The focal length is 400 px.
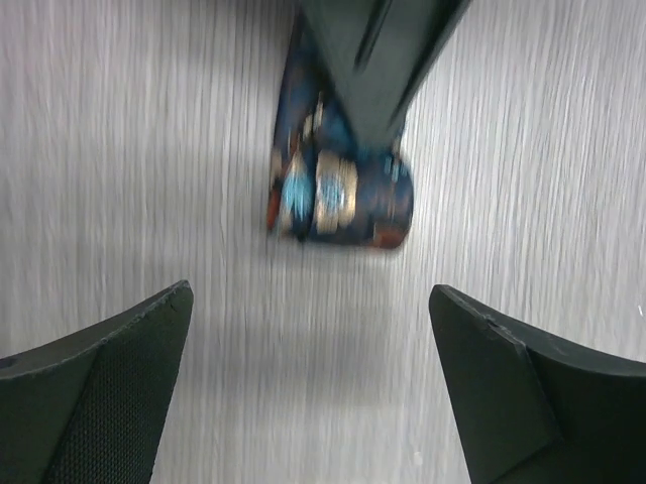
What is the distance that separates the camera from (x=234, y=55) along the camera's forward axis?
177mm

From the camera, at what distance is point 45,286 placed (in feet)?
0.57

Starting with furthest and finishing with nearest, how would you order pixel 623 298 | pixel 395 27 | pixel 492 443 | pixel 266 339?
pixel 623 298 → pixel 266 339 → pixel 395 27 → pixel 492 443

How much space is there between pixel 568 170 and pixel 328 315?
5.59 inches

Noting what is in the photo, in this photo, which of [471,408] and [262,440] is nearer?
[471,408]

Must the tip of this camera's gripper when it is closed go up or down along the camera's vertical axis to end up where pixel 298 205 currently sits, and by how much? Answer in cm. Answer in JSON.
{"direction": "up", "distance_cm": 3.3}

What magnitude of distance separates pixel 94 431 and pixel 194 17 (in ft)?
0.55

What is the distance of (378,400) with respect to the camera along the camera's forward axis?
7.75 inches

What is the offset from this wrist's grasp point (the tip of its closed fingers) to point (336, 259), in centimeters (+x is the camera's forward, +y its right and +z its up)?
(3.9, 0.9, 1.1)

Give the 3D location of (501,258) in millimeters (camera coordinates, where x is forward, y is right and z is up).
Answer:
(199, 89, -7)

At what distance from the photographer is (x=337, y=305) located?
19.0 cm

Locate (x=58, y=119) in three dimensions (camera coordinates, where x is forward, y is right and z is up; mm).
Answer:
(170, -116, 54)

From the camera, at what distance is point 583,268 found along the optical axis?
205 mm

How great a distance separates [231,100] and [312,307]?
102 millimetres

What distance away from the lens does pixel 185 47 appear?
17.4 cm

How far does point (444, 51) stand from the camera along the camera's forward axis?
7.40 inches

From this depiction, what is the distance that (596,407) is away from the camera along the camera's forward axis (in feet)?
0.21

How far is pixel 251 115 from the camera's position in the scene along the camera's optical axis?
180mm

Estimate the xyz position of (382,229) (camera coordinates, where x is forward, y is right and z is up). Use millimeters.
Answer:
(150, 22, 6)

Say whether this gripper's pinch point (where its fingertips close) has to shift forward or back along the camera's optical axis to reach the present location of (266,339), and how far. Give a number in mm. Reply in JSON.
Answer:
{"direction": "forward", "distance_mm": 38}

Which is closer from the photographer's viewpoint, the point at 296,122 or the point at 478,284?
the point at 296,122

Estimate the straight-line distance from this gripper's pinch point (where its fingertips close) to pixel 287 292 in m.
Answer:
0.04

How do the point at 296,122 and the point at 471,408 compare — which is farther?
the point at 296,122

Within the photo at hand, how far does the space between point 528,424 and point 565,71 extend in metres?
0.18

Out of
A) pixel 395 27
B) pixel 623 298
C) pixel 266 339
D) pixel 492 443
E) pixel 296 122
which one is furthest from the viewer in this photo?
pixel 623 298

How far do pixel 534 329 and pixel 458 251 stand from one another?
0.10 meters

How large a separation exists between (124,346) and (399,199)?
0.10 m
